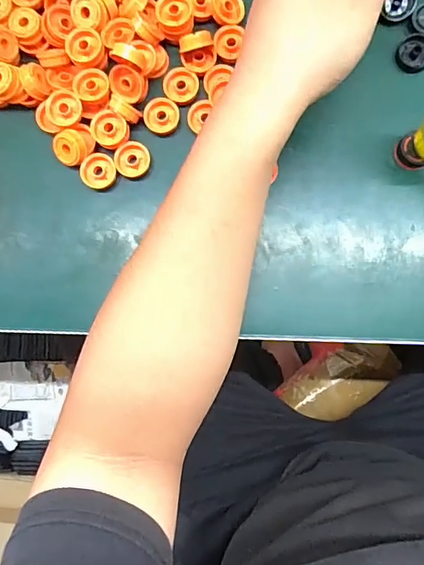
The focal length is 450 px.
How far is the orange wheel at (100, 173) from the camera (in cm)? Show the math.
Endpoints: (98, 152), (98, 190)
True size ≈ 2.8 cm
Size in the image = 190 - 152 = 38 px
Distance = focal length × true size / size in the image = 450 × 2.8 / 38 = 33.2 cm
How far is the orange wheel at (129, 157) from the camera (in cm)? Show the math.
Endpoints: (132, 140), (132, 179)
True size ≈ 2.9 cm
Size in the image = 179 - 140 = 39 px
Distance = focal length × true size / size in the image = 450 × 2.9 / 39 = 33.5 cm
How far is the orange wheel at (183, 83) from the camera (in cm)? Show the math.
Endpoints: (180, 66), (180, 105)
True size ≈ 2.9 cm
Size in the image = 105 - 66 = 39 px
Distance = focal length × true size / size in the image = 450 × 2.9 / 39 = 33.5 cm
